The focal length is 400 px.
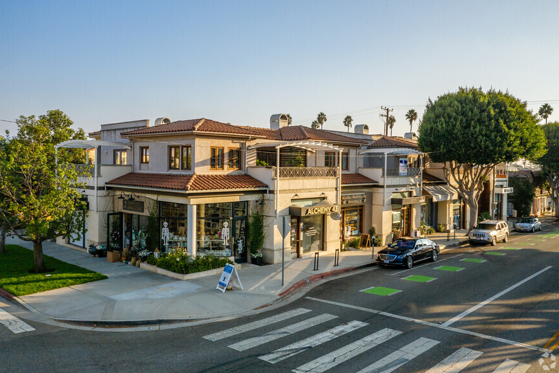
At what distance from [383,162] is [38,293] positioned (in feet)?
80.9

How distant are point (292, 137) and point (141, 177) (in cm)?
1016

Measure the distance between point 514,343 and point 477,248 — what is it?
63.6ft

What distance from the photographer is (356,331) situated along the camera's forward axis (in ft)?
37.9

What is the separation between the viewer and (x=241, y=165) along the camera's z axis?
2284 centimetres

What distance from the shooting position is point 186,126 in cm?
2117

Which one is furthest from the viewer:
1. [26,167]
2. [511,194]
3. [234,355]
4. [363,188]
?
[511,194]

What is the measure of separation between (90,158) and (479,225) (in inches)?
1243

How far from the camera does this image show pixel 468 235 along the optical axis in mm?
31389

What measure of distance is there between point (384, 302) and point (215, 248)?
9138 millimetres

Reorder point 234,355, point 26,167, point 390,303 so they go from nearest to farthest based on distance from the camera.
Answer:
point 234,355, point 390,303, point 26,167

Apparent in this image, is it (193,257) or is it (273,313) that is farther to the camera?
(193,257)

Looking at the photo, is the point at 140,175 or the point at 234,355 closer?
the point at 234,355

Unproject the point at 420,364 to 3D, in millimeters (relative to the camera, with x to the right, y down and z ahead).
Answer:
(3299, 4164, 9356)

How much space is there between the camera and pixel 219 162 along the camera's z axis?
2172 cm

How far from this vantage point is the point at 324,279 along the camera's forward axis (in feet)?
61.5

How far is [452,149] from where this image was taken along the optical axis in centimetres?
3003

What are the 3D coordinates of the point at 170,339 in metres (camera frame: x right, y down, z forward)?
(-3.02, 4.25, 11.07)

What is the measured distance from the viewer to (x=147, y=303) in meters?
14.2

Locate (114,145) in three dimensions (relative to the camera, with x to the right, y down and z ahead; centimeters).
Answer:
(-1006, -250, 2431)

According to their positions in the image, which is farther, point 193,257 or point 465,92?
point 465,92

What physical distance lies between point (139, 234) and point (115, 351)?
13.0 metres

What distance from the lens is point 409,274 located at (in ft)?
64.9
